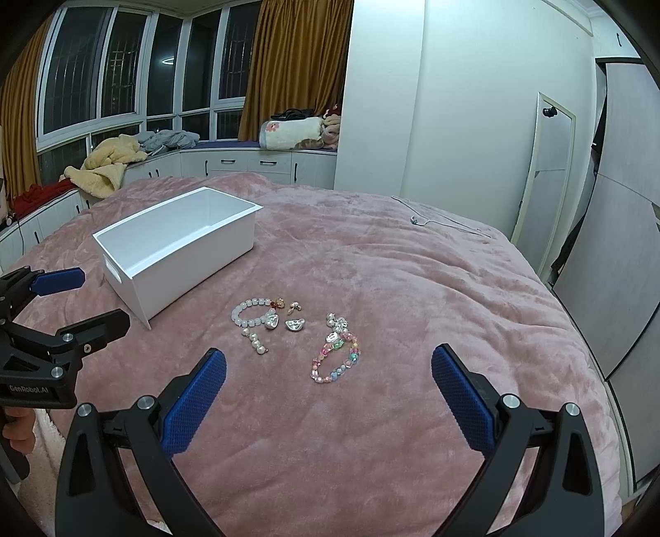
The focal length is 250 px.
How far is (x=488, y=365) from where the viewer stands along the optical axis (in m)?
0.31

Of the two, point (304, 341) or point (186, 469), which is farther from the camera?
point (304, 341)

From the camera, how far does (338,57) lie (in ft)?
4.97

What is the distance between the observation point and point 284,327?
367 mm

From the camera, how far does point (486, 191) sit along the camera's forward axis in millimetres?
1277

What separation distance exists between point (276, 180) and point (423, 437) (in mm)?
1848

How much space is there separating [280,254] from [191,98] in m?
2.88

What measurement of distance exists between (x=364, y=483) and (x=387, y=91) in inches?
58.88

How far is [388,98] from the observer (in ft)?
3.56

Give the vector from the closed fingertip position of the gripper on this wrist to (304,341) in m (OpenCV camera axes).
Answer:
(-0.037, 0.058, 0.220)

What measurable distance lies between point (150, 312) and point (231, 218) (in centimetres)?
20.8

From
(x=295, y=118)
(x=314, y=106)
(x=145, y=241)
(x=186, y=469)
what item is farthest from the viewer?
(x=314, y=106)

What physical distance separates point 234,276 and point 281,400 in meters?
0.25

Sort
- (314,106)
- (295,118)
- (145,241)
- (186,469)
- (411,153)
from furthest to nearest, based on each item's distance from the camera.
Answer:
1. (314,106)
2. (295,118)
3. (411,153)
4. (145,241)
5. (186,469)

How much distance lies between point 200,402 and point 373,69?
4.875ft

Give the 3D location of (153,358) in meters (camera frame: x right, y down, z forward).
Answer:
(-0.241, 0.114, 0.269)

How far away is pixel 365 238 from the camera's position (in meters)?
0.61

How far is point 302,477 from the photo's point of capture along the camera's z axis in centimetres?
19.6

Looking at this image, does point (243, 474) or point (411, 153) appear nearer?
point (243, 474)

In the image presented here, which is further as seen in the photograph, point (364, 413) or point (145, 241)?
point (145, 241)

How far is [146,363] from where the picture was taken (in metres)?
0.26

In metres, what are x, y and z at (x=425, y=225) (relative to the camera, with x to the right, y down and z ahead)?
(0.280, -0.145, 0.701)

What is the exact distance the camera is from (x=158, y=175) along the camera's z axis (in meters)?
1.57

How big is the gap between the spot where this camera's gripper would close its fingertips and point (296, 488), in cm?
18.9

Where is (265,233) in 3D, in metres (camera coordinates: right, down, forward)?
(-0.153, -0.099, 0.586)

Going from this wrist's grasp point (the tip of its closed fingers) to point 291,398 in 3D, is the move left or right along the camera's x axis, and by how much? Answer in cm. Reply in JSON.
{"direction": "left", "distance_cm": 4.7}

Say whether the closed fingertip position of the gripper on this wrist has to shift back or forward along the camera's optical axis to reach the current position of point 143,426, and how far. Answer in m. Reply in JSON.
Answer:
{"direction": "back", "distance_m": 0.080}
